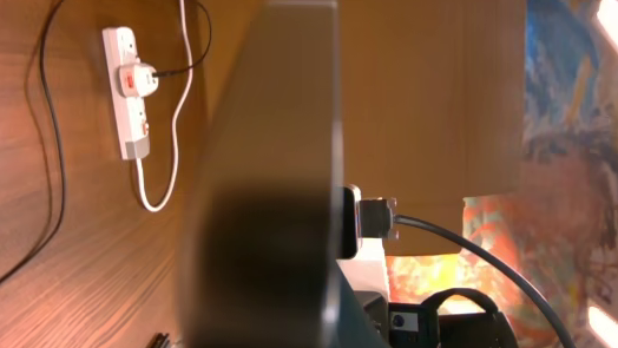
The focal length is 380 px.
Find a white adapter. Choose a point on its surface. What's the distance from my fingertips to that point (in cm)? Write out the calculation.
Where the fingertips would meet: pixel (284, 275), depth ≈ 9.5 cm
White adapter: pixel (135, 81), depth ≈ 55.7 cm
Ahead = object depth - fingertip depth = 55.7 - 9.5 = 46.2 cm
Right of the fingertips ≈ -22.3 cm
Down from the fingertips ≈ -11.9 cm
Total distance = sqrt(ahead^2 + right^2 + down^2) = sqrt(46.2^2 + (-22.3)^2 + (-11.9)^2) = 52.7 cm
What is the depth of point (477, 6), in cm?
87.2
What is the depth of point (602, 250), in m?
2.554
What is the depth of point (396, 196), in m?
0.982
